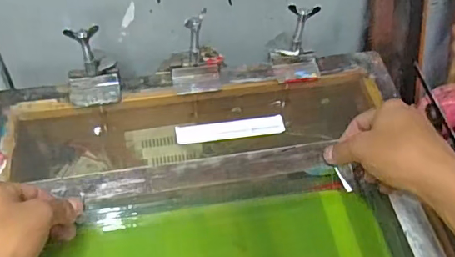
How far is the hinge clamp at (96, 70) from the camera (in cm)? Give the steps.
Endpoints: (93, 25), (102, 105)
Actual size ~ 9.4 cm
Size in pixels = sqrt((102 - 93)**2 + (105 - 25)**2) = 81 px
Focal length ~ 480 px
Distance = focal length * actual size / size in pixels = 480 * 9.4 / 81 = 55.7 cm
